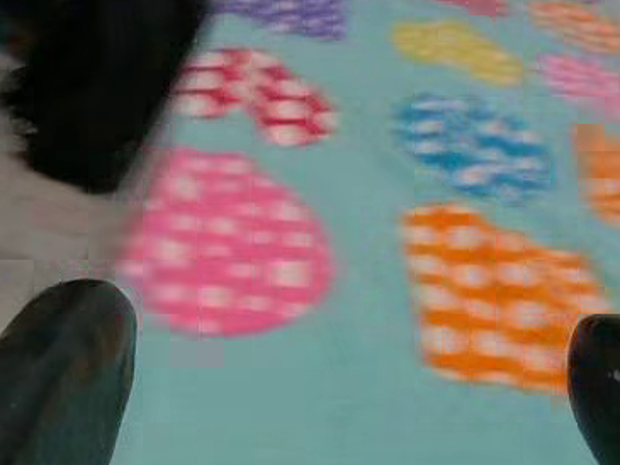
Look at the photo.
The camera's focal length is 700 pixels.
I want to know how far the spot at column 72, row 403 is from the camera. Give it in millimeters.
roughly 73 millimeters
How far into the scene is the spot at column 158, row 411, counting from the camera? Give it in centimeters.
roughly 27.9 centimeters
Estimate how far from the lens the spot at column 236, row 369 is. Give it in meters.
roughly 0.304 meters
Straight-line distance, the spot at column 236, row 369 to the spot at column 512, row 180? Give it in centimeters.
roughly 26.8 centimeters
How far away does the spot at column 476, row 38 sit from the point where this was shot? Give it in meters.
roughly 0.673 meters
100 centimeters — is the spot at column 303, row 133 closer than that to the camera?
yes
